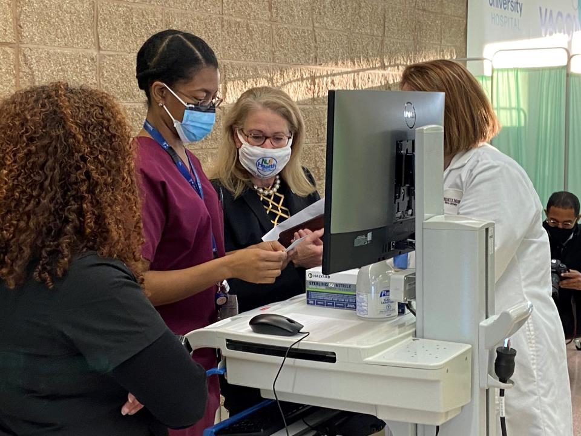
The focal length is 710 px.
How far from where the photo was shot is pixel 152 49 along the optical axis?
5.79ft

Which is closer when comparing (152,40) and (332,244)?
(332,244)

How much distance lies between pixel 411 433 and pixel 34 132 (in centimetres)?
88

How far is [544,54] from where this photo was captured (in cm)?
616

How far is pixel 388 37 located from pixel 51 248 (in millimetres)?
3724

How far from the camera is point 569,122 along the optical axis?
4.98 meters

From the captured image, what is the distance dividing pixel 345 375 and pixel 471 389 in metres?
0.27

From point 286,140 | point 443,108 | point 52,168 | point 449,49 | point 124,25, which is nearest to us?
point 52,168

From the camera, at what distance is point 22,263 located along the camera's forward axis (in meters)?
1.13

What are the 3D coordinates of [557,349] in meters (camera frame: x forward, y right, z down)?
(1.87, 0.70, 0.34)

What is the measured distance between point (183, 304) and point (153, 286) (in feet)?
0.60

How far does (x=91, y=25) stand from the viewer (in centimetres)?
275

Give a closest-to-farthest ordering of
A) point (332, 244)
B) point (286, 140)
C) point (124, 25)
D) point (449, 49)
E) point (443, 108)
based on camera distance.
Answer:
point (332, 244), point (443, 108), point (286, 140), point (124, 25), point (449, 49)

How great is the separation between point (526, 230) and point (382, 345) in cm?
64

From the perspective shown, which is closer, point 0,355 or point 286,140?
point 0,355

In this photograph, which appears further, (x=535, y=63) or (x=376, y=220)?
(x=535, y=63)

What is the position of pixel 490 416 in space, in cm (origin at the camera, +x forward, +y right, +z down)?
(147, 41, 41)

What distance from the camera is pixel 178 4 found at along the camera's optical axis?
10.3 feet

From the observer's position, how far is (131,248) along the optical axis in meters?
1.23

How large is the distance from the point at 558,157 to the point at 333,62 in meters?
2.00

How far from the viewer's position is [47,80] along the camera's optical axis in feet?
8.61

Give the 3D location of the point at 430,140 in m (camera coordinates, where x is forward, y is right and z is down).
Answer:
(1.45, 0.29, -0.16)

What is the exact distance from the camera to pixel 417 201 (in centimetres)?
144
